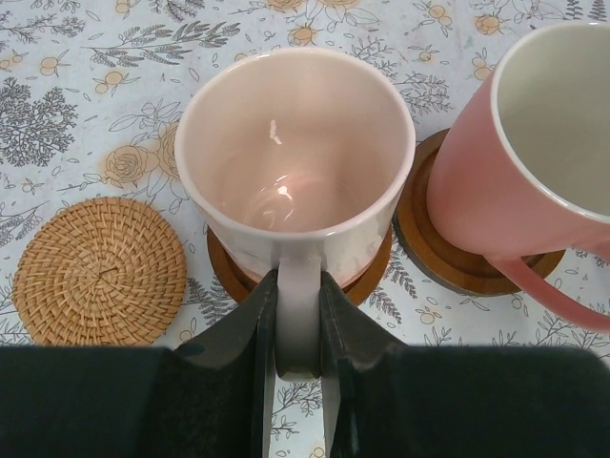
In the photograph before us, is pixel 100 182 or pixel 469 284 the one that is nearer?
pixel 469 284

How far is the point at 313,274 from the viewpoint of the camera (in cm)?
12.6

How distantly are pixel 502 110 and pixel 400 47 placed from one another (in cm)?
12.0

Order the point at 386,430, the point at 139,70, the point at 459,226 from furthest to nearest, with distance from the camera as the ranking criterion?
the point at 139,70 → the point at 459,226 → the point at 386,430

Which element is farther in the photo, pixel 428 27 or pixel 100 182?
pixel 428 27

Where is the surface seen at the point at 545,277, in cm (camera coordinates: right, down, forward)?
(13.9, 2.5, 21.4)

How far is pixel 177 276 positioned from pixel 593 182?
0.22 metres

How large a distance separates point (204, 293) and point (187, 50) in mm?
173

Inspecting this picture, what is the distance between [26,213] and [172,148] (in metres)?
0.10

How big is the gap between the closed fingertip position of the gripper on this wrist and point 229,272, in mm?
74

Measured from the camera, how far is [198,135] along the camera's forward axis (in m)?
0.14

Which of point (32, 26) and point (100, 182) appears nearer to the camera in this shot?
point (100, 182)

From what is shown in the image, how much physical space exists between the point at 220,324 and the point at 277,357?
1.08 inches

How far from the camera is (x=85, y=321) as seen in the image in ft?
0.68

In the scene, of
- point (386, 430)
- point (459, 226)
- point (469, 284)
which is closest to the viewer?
point (386, 430)

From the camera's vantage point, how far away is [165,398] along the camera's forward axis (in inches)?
1.36

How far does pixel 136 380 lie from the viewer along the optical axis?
0.106ft

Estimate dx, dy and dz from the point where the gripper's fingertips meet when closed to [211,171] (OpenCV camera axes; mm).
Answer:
(-36, -45, 3)

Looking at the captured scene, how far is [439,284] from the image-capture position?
0.731 feet

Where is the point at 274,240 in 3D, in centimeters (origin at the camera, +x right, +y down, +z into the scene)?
(-1.1, 0.2, 12.1)

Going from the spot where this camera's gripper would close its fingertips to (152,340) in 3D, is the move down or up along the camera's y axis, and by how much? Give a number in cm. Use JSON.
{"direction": "down", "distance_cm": 4.0}

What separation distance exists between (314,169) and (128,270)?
0.12m

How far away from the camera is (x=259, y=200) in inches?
7.93

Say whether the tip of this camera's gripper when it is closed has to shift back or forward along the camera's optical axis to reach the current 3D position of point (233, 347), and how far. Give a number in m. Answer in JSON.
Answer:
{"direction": "back", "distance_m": 0.072}

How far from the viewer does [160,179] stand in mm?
236

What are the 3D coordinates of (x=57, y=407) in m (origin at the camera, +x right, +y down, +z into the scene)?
(-0.021, 0.015, 0.031)

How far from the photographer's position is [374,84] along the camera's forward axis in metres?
0.14
